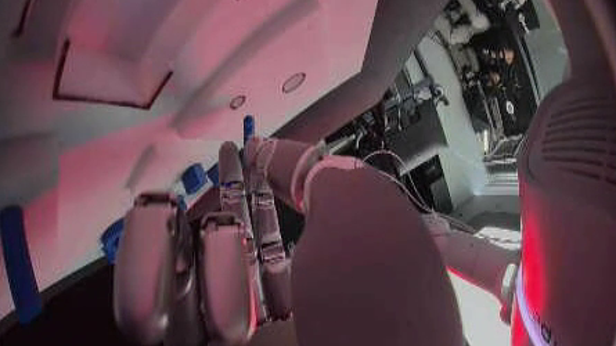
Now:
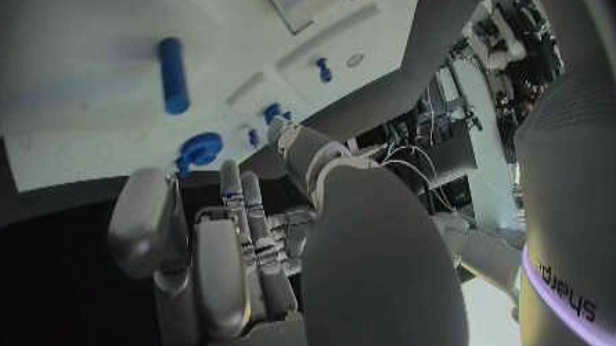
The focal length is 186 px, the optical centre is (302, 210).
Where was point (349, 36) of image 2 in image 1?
[276, 56]
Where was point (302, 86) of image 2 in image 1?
[226, 134]
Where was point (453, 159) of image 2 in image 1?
[423, 141]
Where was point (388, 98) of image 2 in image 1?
[350, 103]
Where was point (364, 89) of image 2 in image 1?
[319, 104]
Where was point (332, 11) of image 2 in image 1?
[230, 28]
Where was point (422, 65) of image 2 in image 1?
[390, 62]
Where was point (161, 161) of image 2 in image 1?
[88, 255]
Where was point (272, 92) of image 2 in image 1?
[184, 156]
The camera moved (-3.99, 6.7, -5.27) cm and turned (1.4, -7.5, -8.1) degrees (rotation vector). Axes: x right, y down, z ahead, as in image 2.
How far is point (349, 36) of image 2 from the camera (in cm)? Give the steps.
In image 1: (276, 56)
Lens distortion: too large to triangulate
Depth ~ 15.3 cm
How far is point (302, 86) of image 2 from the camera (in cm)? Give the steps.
In image 1: (226, 134)
Lens distortion: too large to triangulate
Depth ~ 21.6 cm
